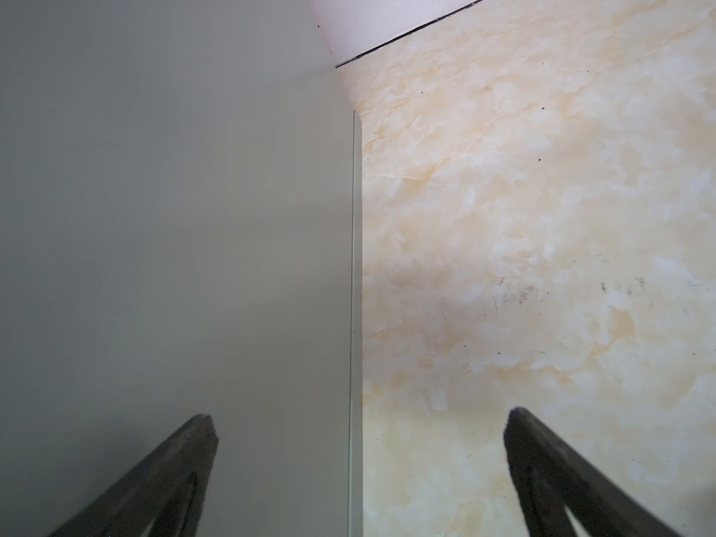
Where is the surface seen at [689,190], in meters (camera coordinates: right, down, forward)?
(0.249, -0.055, 0.224)

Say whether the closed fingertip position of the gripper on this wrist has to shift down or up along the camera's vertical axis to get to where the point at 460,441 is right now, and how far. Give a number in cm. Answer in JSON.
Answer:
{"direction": "down", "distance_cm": 6.7}

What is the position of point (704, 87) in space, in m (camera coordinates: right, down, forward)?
(0.294, -0.144, 0.249)

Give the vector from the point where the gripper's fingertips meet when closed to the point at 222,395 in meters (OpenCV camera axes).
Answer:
(-0.055, 0.002, 0.029)

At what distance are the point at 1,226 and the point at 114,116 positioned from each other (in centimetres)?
4.7

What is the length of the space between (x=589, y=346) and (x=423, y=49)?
40.5 centimetres

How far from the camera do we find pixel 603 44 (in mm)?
304

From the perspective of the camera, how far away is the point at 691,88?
0.829 feet

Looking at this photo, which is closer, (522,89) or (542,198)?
(542,198)

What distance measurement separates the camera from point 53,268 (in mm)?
79

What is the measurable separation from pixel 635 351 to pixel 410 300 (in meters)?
0.156

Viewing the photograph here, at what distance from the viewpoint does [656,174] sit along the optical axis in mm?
237

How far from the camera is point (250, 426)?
0.452 feet

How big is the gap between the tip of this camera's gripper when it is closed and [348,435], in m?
0.145

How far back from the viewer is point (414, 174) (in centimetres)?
33.0

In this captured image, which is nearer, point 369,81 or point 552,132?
point 552,132

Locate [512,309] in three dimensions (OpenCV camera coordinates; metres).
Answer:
(0.121, 0.029, 0.238)

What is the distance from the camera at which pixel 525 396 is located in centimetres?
21.3

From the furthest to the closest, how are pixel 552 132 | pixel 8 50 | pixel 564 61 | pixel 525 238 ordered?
pixel 564 61 → pixel 552 132 → pixel 525 238 → pixel 8 50

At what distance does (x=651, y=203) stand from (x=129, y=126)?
33.1 cm

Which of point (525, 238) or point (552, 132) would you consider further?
point (552, 132)

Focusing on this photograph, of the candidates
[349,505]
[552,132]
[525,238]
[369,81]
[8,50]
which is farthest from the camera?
[369,81]

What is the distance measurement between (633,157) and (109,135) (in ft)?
1.149

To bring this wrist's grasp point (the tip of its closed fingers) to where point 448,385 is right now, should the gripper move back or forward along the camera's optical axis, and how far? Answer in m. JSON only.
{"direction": "forward", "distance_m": 0.138}

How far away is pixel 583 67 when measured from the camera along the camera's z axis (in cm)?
30.2

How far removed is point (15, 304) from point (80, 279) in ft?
0.046

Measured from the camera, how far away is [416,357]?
0.251m
